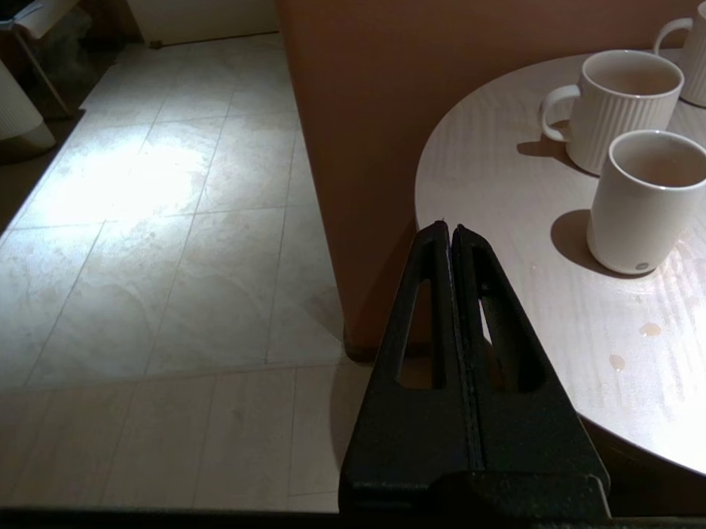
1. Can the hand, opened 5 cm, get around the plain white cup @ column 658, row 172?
no
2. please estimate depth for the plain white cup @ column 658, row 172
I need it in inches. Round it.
The plain white cup @ column 658, row 172 sits about 16 in away.
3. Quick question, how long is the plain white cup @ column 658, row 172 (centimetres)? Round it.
I'd say 12 cm.
